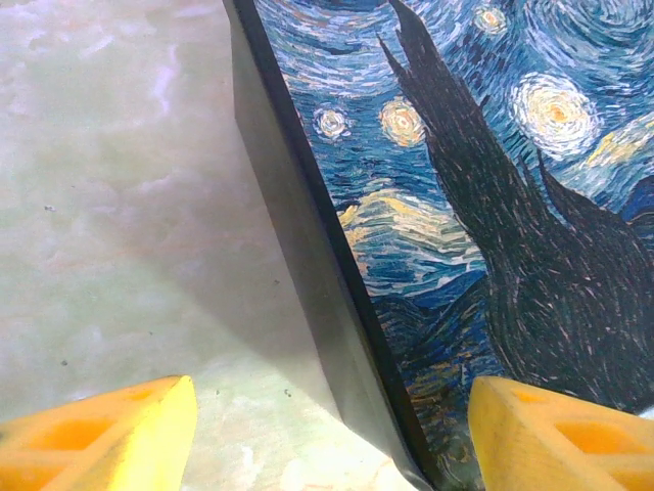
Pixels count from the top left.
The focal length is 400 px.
Input: Checking: how far is point 19,52 from my camera right now (centimetres)?
Output: around 18.8 cm
Input: Estimate the camera's range to the painted box at pixel 491,205. (Unit: centimetres)
Output: around 11.1 cm
Input: depth of point 87,320
(Unit: centimetres)
Output: around 16.3 cm
Input: Where along the depth axis is point 612,305, counting from the camera (centimetres)?
Output: around 11.2 cm
